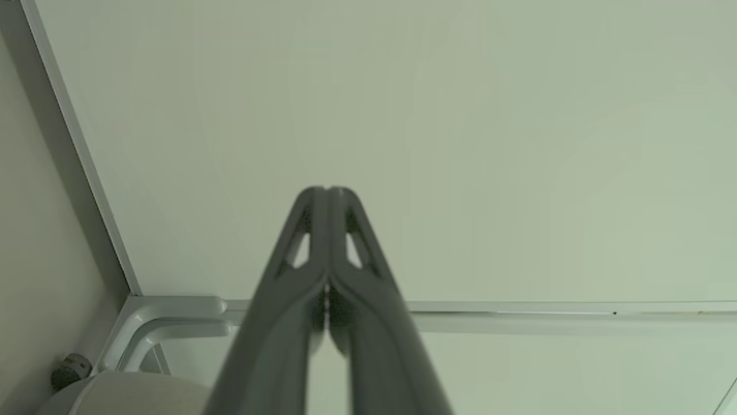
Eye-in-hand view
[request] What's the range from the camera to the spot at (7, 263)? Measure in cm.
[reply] Close to 66.0 centimeters.
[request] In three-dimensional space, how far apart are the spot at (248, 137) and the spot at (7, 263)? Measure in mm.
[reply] I get 386 millimeters.
